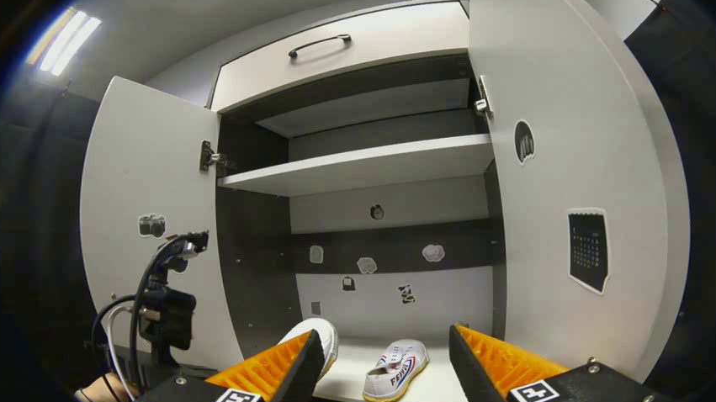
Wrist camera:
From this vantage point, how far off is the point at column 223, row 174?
around 20.0in

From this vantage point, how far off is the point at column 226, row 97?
around 20.2in

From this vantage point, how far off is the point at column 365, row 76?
around 17.7in

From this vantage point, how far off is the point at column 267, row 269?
around 23.6in

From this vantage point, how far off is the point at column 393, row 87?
around 19.6in

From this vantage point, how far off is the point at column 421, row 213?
around 24.4in

